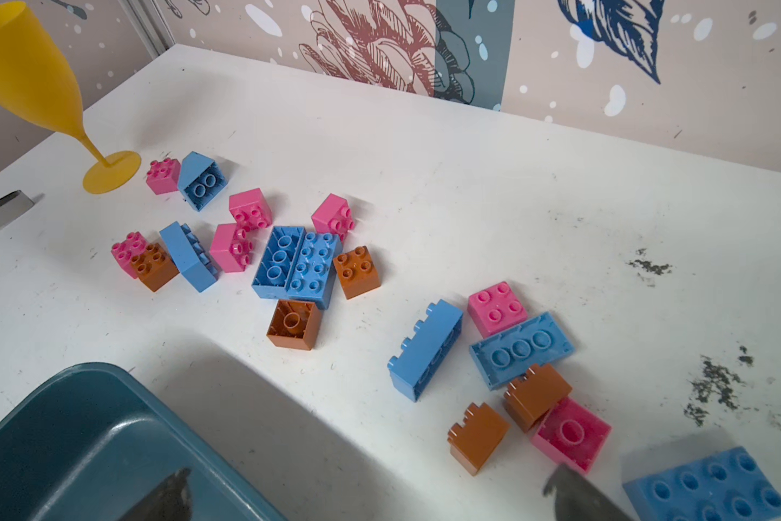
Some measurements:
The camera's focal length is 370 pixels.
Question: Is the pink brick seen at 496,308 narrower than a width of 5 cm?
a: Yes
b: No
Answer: a

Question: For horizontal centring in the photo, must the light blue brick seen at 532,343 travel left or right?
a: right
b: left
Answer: b

